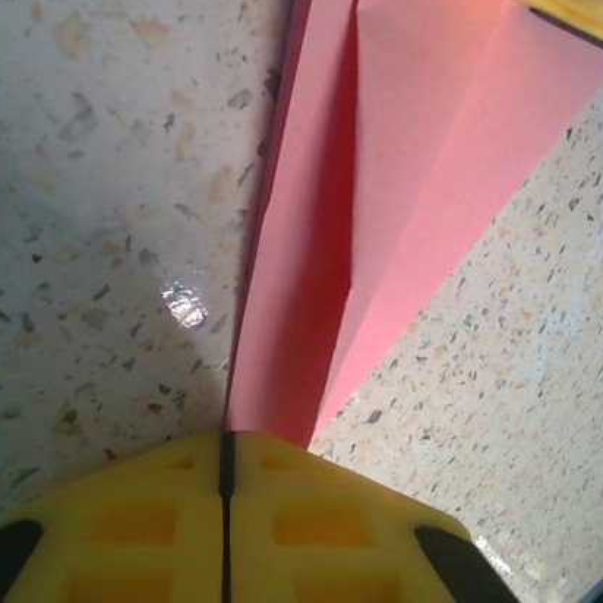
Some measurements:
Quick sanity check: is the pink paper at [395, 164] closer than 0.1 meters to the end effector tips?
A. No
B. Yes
B

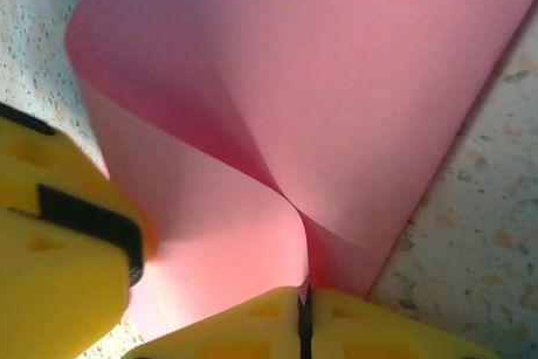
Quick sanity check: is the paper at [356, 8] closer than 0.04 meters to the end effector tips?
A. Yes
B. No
B

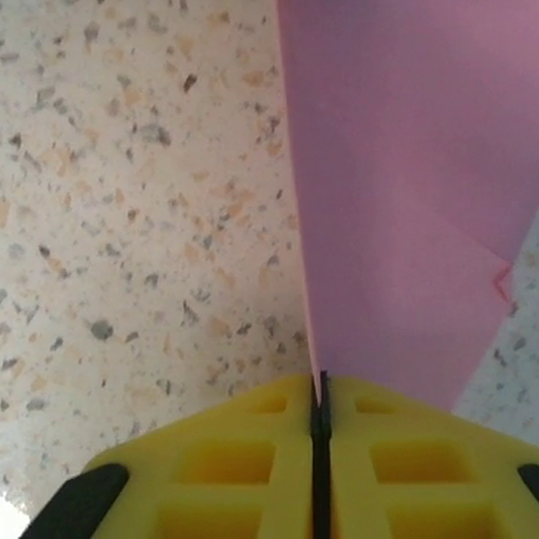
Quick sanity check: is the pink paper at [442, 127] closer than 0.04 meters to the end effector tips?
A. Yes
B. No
B

